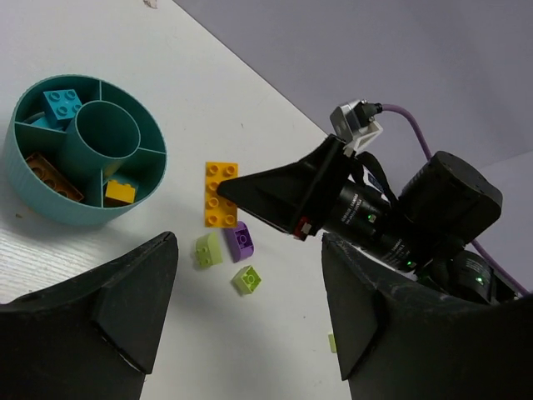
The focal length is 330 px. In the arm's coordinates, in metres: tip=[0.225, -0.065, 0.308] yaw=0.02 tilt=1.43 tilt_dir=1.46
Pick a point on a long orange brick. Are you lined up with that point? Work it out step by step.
Long orange brick: at (213, 212)
Where the gripper would land, going straight down: (54, 314)
Offset right in the image ≈ 0.071 m
Offset up in the image ≈ 0.085 m
Image right, in the arm's axes = (cos(yaw), sin(yaw)) = (cos(0.02), sin(0.02)) = (1.000, 0.020)
Image up, in the arm's axes = (-sin(yaw), cos(yaw)) = (-0.020, 1.000)
Move = offset right × image right + offset up × image up = 0.071 × (1.000, 0.020) + 0.085 × (-0.020, 1.000) = (0.069, 0.086) m
New position = tip + move = (0.225, -0.065) + (0.069, 0.086) = (0.294, 0.021) m
Distance to move = √(0.069² + 0.086²) = 0.110 m
Lined up (within 0.02 m)? 0.110 ≥ 0.02, so no
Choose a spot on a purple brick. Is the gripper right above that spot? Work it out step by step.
Purple brick: at (242, 242)
Where the gripper would land, going straight down: (54, 314)
Offset right in the image ≈ 0.230 m
Offset up in the image ≈ 0.137 m
Image right, in the arm's axes = (cos(yaw), sin(yaw)) = (cos(0.02), sin(0.02)) = (1.000, 0.020)
Image up, in the arm's axes = (-sin(yaw), cos(yaw)) = (-0.020, 1.000)
Move = offset right × image right + offset up × image up = 0.230 × (1.000, 0.020) + 0.137 × (-0.020, 1.000) = (0.227, 0.142) m
New position = tip + move = (0.225, -0.065) + (0.227, 0.142) = (0.452, 0.077) m
Distance to move = √(0.227² + 0.142²) = 0.268 m
Lined up (within 0.02 m)? 0.268 ≥ 0.02, so no
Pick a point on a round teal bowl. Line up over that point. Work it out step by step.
Round teal bowl: at (84, 212)
Where the gripper would land, going straight down: (54, 314)
Offset right in the image ≈ -0.017 m (measured parallel to the ground, though from here the point appears right of the landing spot)
Offset up in the image ≈ 0.084 m
Image right, in the arm's axes = (cos(yaw), sin(yaw)) = (cos(0.02), sin(0.02)) = (1.000, 0.020)
Image up, in the arm's axes = (-sin(yaw), cos(yaw)) = (-0.020, 1.000)
Move = offset right × image right + offset up × image up = -0.017 × (1.000, 0.020) + 0.084 × (-0.020, 1.000) = (-0.019, 0.084) m
New position = tip + move = (0.225, -0.065) + (-0.019, 0.084) = (0.206, 0.019) m
Distance to move = √((-0.019)² + 0.084²) = 0.086 m
Already lined up (within 0.02 m)? 0.086 ≥ 0.02, so no
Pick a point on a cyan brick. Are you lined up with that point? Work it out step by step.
Cyan brick: at (62, 102)
Where the gripper would land, going straight down: (54, 314)
Offset right in the image ≈ -0.068 m (measured parallel to the ground, though from here the point appears right of the landing spot)
Offset up in the image ≈ 0.191 m
Image right, in the arm's axes = (cos(yaw), sin(yaw)) = (cos(0.02), sin(0.02)) = (1.000, 0.020)
Image up, in the arm's axes = (-sin(yaw), cos(yaw)) = (-0.020, 1.000)
Move = offset right × image right + offset up × image up = -0.068 × (1.000, 0.020) + 0.191 × (-0.020, 1.000) = (-0.072, 0.190) m
New position = tip + move = (0.225, -0.065) + (-0.072, 0.190) = (0.153, 0.125) m
Distance to move = √((-0.072)² + 0.190²) = 0.203 m
Lined up (within 0.02 m)? 0.203 ≥ 0.02, so no
